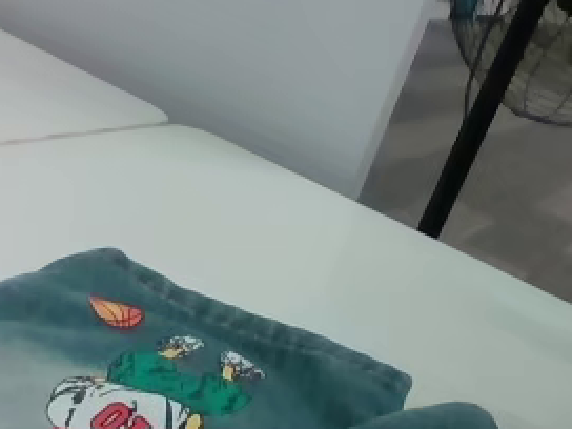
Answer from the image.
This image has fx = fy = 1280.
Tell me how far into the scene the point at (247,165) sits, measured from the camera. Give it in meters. Roughly 0.958 m from the viewpoint.
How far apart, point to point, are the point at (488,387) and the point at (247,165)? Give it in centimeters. Approximately 32.2 cm.
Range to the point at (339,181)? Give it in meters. Approximately 1.025 m.
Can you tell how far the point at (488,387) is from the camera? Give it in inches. The point at (488,387) sits about 27.6 in away.
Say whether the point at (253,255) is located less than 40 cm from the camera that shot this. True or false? false
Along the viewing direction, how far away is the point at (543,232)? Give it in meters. Depth: 3.261 m.
